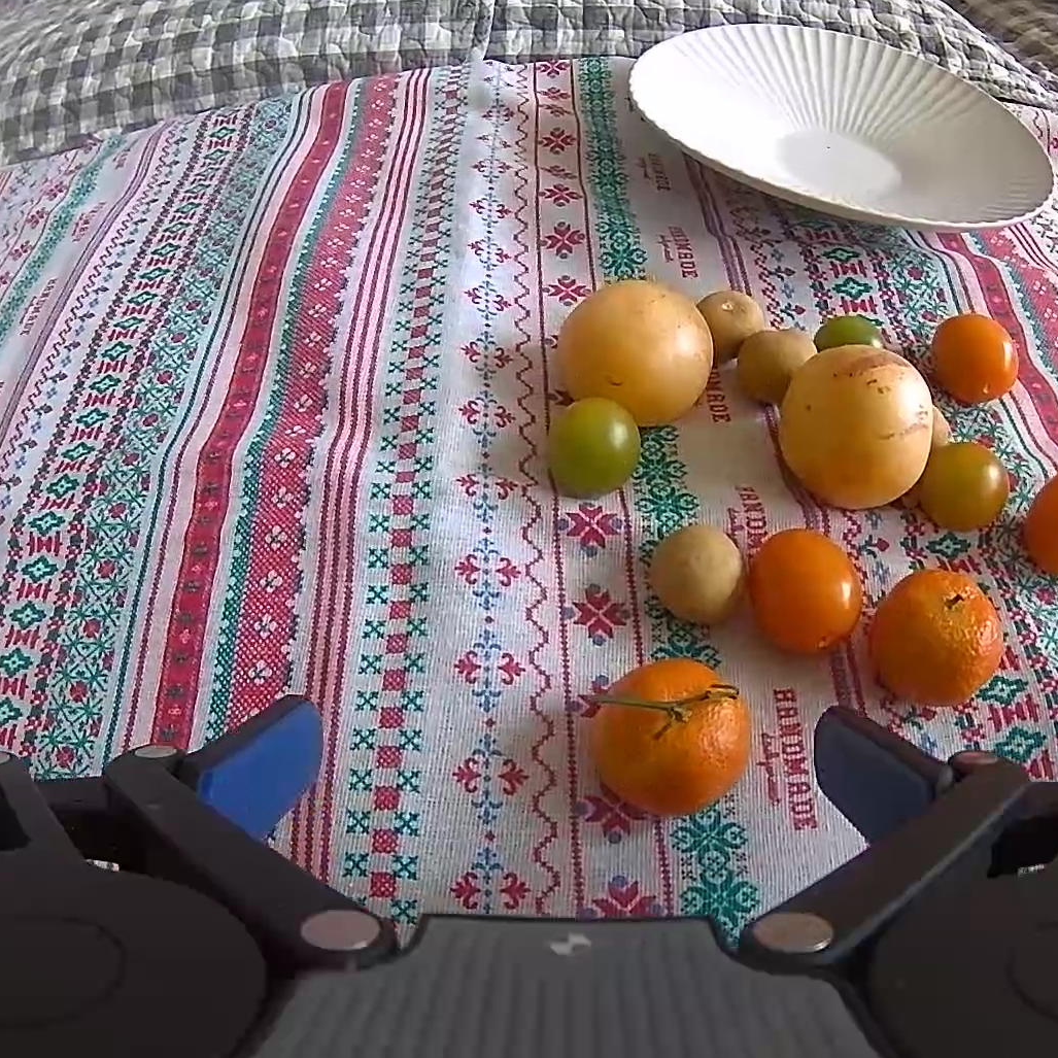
To set a block down between the green tomato near 593,437 and the orange tomato near 799,581 in the image, which side of the orange tomato near 799,581 should it go on, right or left? -> left
If someone meant to list the orange tomato near 799,581 and the green tomato near 593,437 from right to left but mistakenly went left to right, which would they name first, the orange tomato near 799,581 or the green tomato near 593,437? -> the green tomato
If the robot shifts sideways to the camera's left, does it go away from or toward the tan round fruit near 857,414? -> away from
